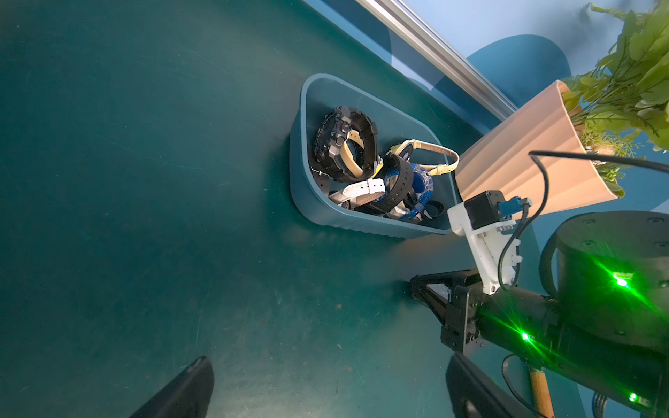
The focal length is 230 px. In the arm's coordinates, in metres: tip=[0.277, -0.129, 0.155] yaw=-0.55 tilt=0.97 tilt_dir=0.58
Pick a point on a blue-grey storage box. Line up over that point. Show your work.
Blue-grey storage box: at (326, 93)
Going straight down, the gripper lands at: (247, 332)
Error right in the image ≈ 0.046 m
Error up in the image ≈ 0.238 m
Image right, in the arm's axes = (cos(yaw), sin(yaw)) = (cos(-0.55), sin(-0.55)) = (0.853, -0.523)
Image up, in the arm's axes = (-sin(yaw), cos(yaw)) = (0.523, 0.853)
Move = error right × image right + error up × image up = 0.046 × (0.853, -0.523) + 0.238 × (0.523, 0.853) = (0.164, 0.179) m
New position = tip + move = (0.277, -0.129) + (0.164, 0.179) = (0.441, 0.050) m
Length of the move = √(0.164² + 0.179²) = 0.243 m
Lined up already (within 0.02 m)? 0.243 ≥ 0.02, so no
